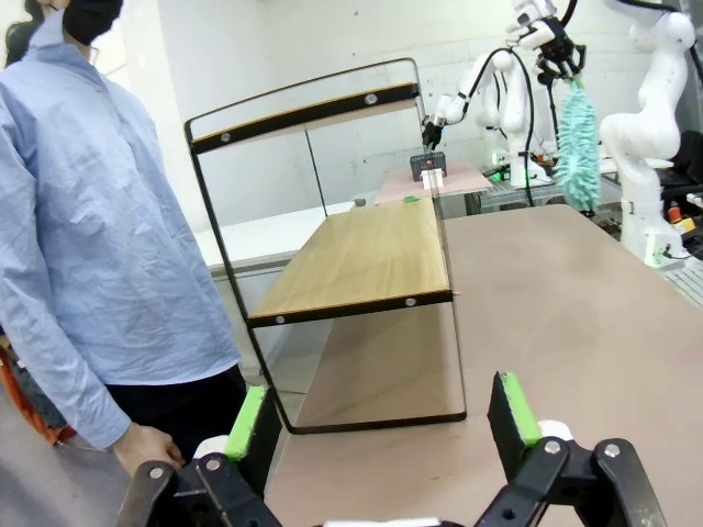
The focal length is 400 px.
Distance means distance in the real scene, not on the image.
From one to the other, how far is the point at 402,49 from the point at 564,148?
3042 mm

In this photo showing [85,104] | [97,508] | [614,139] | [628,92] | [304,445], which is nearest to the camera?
[304,445]

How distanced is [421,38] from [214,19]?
181.2 centimetres

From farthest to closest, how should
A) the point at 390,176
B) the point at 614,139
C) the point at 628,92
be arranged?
1. the point at 628,92
2. the point at 390,176
3. the point at 614,139

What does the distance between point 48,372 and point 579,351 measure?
706 mm

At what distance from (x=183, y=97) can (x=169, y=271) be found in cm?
167.9

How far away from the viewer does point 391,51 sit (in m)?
3.15

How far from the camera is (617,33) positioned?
2.77m

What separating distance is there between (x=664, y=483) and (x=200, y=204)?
6.941 feet

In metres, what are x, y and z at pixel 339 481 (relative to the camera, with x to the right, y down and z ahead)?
(-0.012, 0.214, 0.362)

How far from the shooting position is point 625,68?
290.4 cm

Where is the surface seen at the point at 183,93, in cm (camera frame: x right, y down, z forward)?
(-89.7, -93.9, 185.1)

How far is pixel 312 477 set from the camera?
37.4 centimetres

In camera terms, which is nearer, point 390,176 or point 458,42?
point 390,176

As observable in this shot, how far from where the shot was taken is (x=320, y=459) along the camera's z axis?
1.302 feet

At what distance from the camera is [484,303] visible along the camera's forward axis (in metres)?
0.63

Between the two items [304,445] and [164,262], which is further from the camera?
[164,262]

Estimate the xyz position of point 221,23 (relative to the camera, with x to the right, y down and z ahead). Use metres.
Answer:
(-0.898, -1.692, 2.265)

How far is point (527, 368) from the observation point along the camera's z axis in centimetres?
45.7

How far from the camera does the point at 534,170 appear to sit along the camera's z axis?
190.5 centimetres

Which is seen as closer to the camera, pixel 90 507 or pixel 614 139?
pixel 614 139

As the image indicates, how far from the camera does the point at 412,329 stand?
610mm

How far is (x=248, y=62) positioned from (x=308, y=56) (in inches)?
28.25
